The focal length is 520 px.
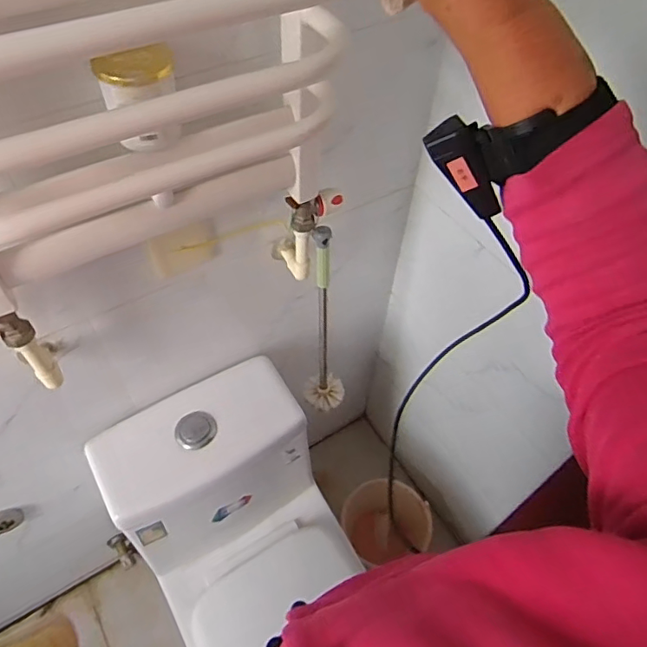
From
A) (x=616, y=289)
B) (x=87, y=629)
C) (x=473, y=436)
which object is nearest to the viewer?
(x=616, y=289)

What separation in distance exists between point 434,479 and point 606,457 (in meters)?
1.246

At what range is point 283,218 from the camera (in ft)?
2.643

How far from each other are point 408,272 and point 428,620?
90.0 centimetres

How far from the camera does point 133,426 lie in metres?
0.915

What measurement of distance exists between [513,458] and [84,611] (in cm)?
118.0

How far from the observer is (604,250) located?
319 mm

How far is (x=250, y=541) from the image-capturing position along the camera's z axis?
1.100 metres

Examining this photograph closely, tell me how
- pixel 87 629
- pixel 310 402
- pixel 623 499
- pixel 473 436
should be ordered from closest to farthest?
pixel 623 499
pixel 310 402
pixel 473 436
pixel 87 629

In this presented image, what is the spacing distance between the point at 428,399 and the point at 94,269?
0.876 meters

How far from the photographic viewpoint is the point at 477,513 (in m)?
1.340

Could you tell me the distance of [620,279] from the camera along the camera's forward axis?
1.043ft

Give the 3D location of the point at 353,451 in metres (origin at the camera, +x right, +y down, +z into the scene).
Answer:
(0.096, 0.409, 1.676)

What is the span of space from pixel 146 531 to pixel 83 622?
69.9 cm

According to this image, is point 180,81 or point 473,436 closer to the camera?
point 180,81

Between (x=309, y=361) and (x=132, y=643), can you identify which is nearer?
(x=309, y=361)

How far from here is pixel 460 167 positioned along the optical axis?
357 mm

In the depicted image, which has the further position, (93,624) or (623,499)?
(93,624)

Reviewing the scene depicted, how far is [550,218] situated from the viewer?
33.3 cm

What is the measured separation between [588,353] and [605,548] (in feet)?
0.497

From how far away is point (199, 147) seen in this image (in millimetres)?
572

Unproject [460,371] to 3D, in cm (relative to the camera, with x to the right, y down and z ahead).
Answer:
(29.3, 10.3, 111.6)

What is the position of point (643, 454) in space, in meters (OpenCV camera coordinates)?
(0.161, 0.066, 0.264)
